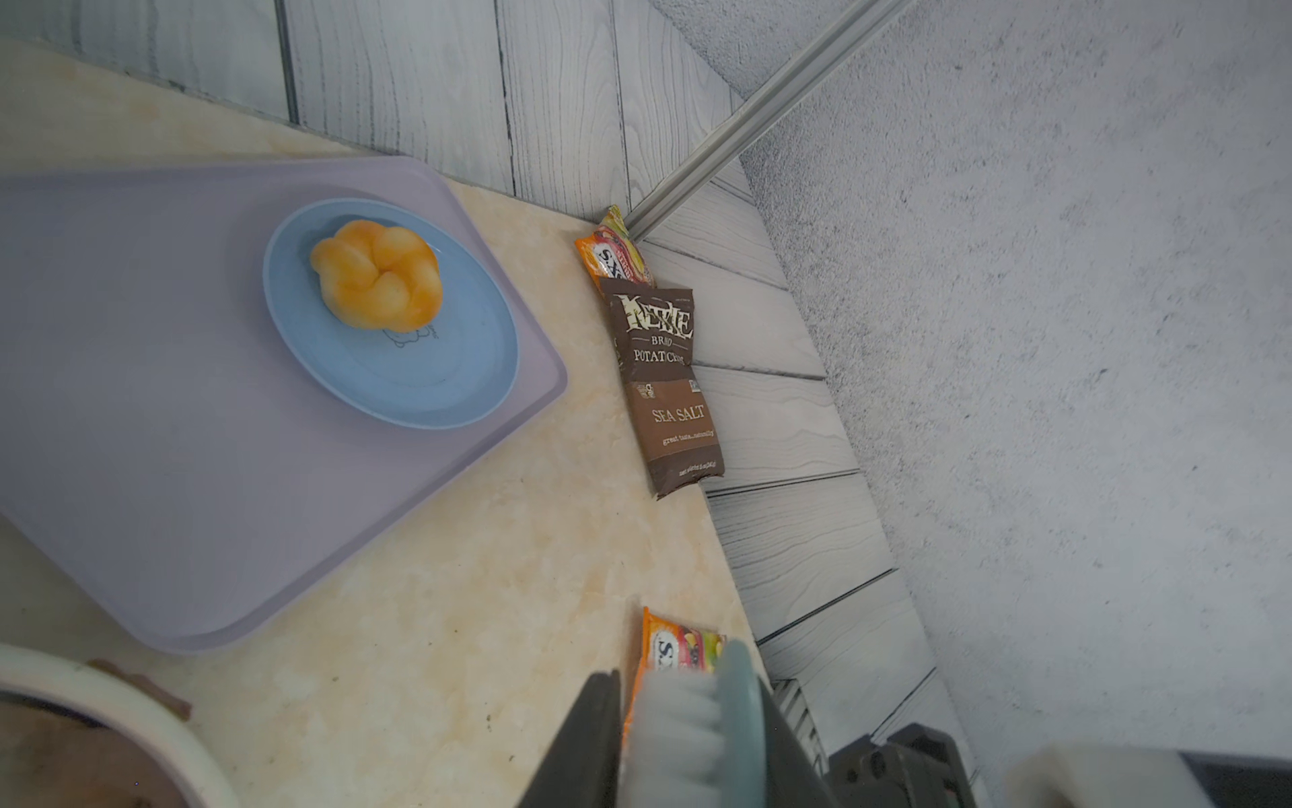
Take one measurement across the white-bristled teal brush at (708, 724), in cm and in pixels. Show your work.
Physical size ≈ 2.1 cm
Edge pixels: (632, 724), (763, 724)
Size in pixels = 763 − 632 = 131 px
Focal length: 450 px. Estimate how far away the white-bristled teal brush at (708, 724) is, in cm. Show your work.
Depth = focal length × physical size / size in pixels = 450 × 2.1 / 131 = 7.2 cm
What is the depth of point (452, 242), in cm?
44.0
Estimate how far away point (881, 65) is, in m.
0.646
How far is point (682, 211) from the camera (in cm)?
66.4
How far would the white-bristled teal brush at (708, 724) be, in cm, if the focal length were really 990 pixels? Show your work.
Depth = focal length × physical size / size in pixels = 990 × 2.1 / 131 = 15.9 cm
